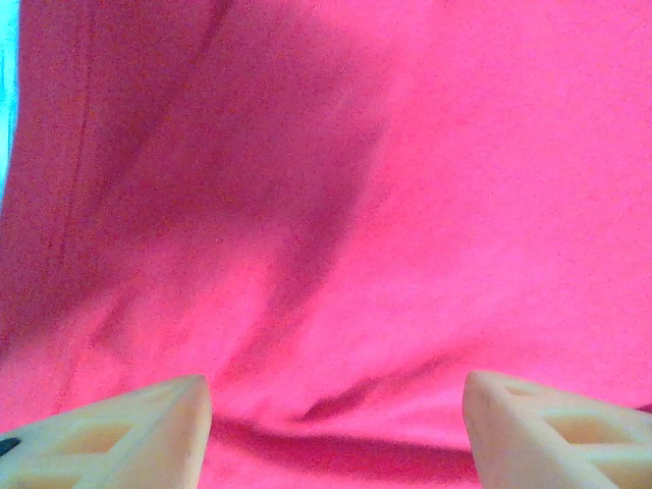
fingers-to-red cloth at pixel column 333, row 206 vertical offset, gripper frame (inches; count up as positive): 0.8
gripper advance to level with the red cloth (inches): 2.7
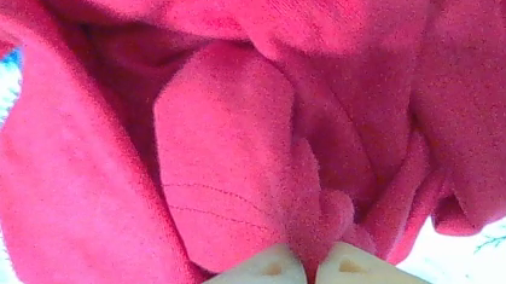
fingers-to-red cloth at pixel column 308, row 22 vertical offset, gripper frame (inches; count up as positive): 1.3
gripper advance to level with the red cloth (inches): 2.3
